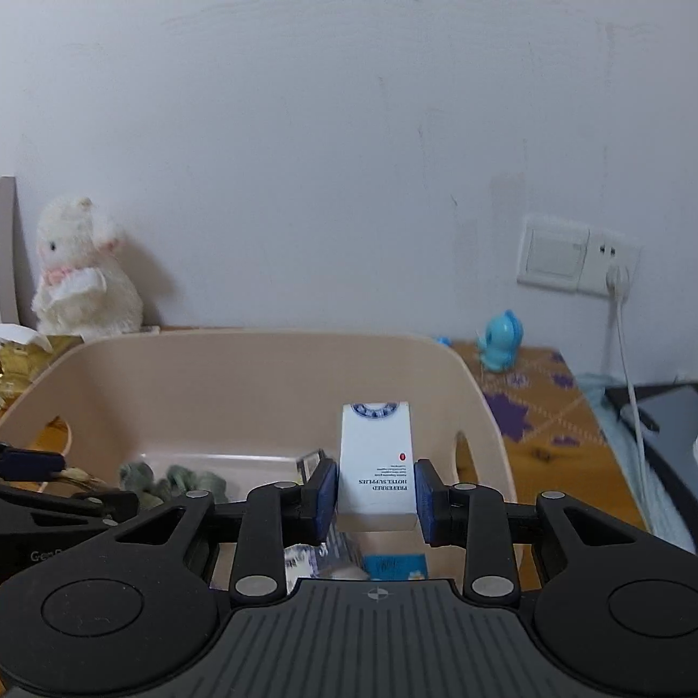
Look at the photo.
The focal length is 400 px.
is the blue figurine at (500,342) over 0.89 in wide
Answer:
Yes
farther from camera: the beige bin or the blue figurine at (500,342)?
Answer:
The blue figurine
